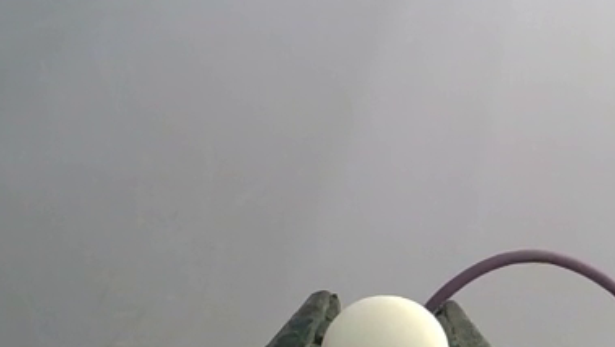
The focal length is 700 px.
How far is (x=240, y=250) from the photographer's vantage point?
2.625ft

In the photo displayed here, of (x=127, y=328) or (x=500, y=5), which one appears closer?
(x=500, y=5)

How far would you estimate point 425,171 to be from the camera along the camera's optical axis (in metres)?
0.76

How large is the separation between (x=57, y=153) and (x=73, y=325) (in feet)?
0.64

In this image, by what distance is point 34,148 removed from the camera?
816mm

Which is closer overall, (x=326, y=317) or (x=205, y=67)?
(x=326, y=317)

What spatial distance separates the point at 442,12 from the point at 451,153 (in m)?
0.15

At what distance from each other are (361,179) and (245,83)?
162mm

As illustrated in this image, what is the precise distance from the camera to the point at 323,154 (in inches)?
30.55

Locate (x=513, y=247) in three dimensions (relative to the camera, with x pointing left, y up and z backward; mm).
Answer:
(-231, -82, -762)

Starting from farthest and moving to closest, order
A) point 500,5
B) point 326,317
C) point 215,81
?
1. point 215,81
2. point 500,5
3. point 326,317

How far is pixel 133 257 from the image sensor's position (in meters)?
0.81

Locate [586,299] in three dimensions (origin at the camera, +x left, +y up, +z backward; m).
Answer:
(-0.324, -0.146, -0.776)

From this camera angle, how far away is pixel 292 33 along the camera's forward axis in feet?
2.53

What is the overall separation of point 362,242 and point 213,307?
0.614 feet

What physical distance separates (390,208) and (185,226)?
0.23 meters

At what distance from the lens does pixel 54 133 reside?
2.669ft

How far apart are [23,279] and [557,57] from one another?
640 millimetres

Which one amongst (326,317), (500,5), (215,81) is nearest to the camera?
(326,317)

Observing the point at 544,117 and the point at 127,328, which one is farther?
the point at 127,328

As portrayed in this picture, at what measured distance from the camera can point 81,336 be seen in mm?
826

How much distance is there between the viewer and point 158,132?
802 mm

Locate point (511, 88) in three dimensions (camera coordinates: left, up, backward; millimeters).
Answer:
(-221, 92, -742)
